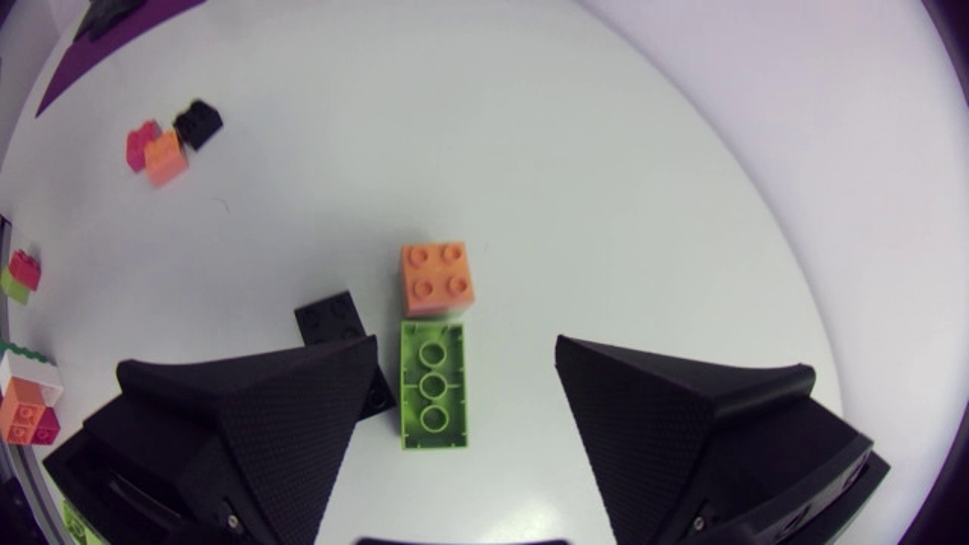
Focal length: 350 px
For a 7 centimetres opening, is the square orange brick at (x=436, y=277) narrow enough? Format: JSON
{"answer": true}
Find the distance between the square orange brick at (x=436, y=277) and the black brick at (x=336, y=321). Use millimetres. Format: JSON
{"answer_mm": 55}
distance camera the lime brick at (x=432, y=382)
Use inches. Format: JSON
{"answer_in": 6.2}
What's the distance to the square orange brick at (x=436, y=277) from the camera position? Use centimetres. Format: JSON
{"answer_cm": 15.9}
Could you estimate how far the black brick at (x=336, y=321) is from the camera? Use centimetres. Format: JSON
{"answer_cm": 15.9}
